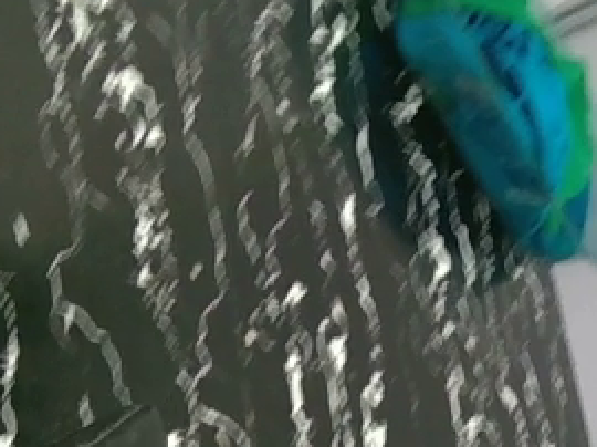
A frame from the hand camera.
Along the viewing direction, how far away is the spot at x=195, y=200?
Maybe 482 mm.
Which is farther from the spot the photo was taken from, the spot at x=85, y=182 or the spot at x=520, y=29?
My answer is the spot at x=520, y=29.
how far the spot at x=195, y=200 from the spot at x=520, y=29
390 mm
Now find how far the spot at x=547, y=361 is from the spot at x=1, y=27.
approx 583 mm
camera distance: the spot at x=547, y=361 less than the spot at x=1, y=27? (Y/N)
N.
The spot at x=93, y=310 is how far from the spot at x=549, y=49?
My estimate is 519 mm.
